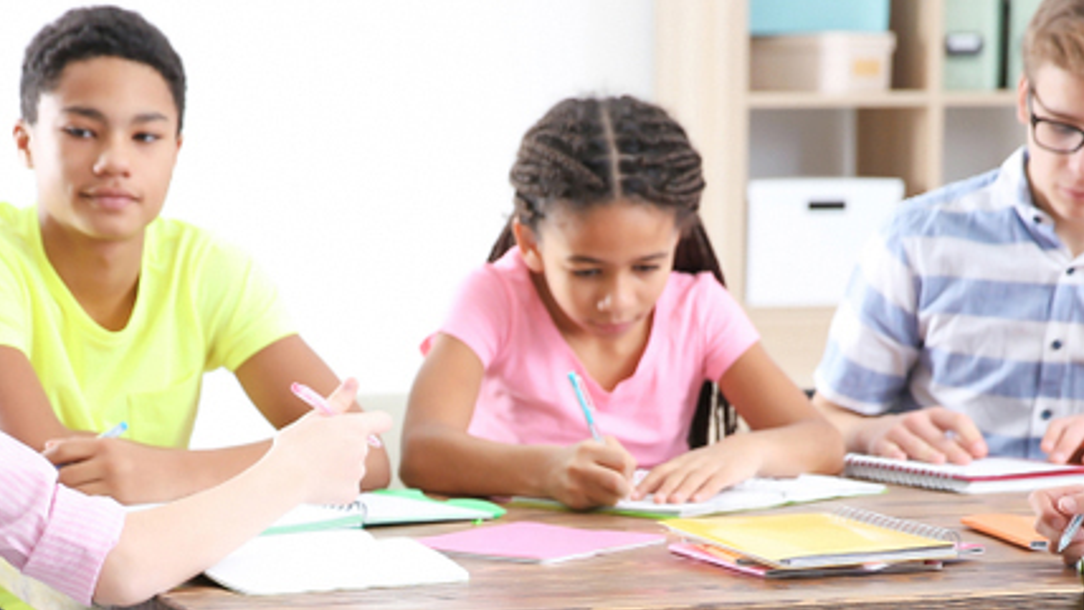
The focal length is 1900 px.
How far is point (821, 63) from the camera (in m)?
3.607
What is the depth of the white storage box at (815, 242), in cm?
362.7
